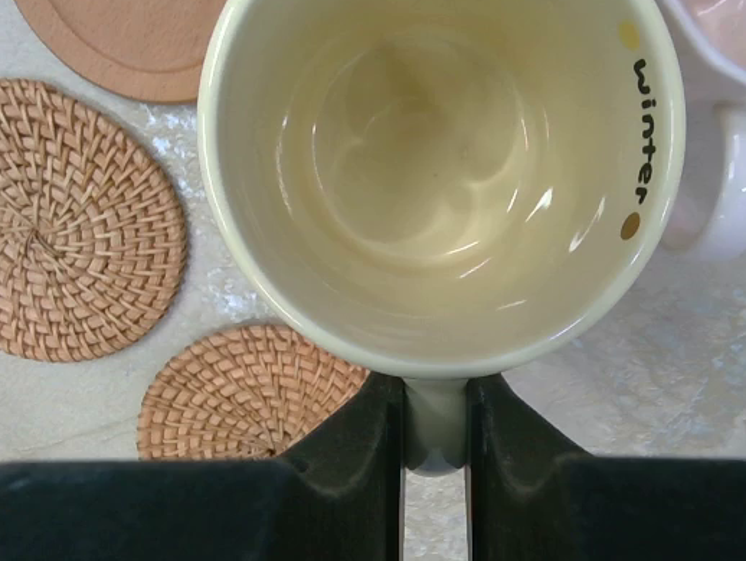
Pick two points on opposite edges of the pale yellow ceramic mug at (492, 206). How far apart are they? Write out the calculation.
Actual span ≈ 7.7 cm
Edge pixels: (213, 206), (668, 206)
Apparent span = 668 - 213 = 455 px
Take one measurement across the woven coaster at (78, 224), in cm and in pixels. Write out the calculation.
Actual span ≈ 9.3 cm
Edge pixels: (79, 103), (79, 359)
Apparent span = 359 - 103 = 256 px
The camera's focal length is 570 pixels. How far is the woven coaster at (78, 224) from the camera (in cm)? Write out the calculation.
Depth = focal length * actual span / apparent span = 570 * 9.3 / 256 = 20.7 cm
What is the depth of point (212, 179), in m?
0.09
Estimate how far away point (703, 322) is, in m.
0.24
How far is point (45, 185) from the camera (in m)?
0.19
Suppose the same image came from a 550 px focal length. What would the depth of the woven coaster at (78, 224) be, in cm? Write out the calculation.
Depth = focal length * actual span / apparent span = 550 * 9.3 / 256 = 20.0 cm
